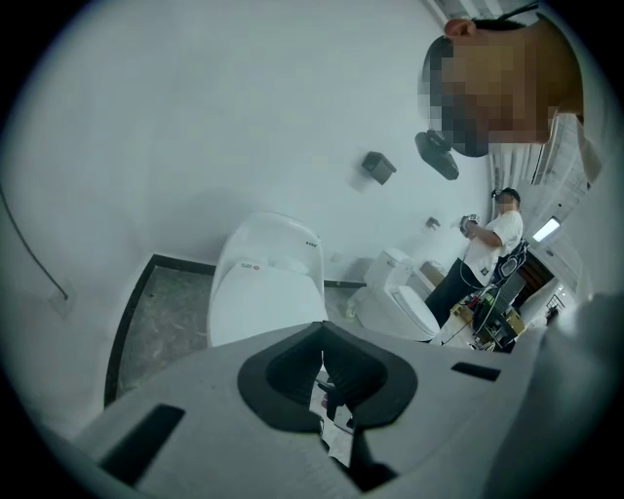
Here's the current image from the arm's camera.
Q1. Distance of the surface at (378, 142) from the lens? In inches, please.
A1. around 28.7 in

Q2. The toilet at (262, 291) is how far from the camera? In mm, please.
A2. around 441 mm

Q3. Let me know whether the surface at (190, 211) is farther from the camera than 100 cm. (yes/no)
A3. no

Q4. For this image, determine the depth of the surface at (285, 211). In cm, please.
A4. around 81.0 cm

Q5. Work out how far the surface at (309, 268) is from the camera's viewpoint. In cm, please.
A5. around 63.2 cm

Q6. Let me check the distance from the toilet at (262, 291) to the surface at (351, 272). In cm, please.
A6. around 108.1 cm

